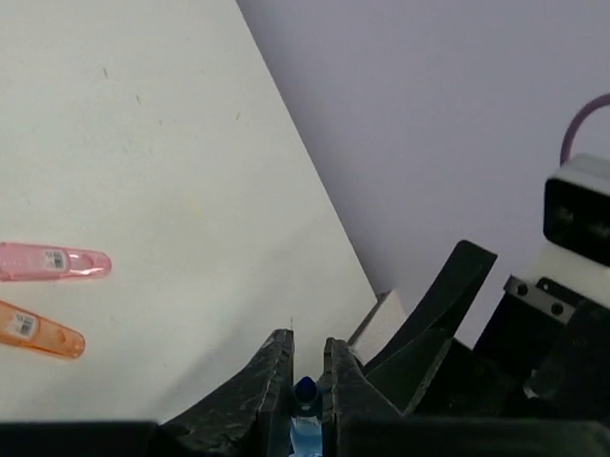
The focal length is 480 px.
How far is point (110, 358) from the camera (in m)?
0.383
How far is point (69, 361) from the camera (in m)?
0.355
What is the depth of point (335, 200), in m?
0.777
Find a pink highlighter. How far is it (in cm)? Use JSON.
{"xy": [11, 261], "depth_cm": 33.0}
